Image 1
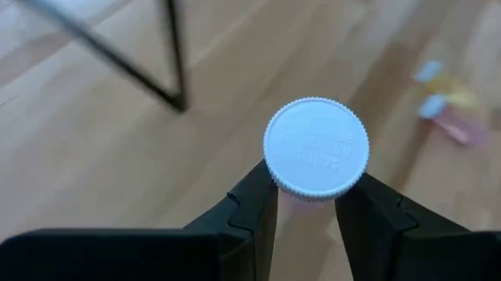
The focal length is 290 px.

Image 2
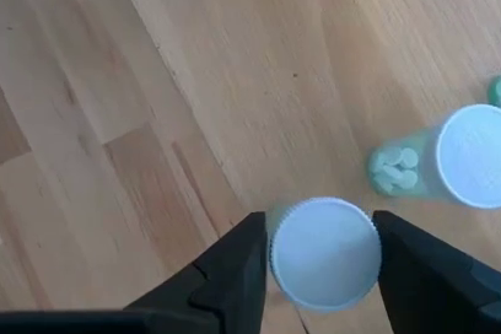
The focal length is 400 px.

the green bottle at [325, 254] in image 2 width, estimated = 2.6 centimetres
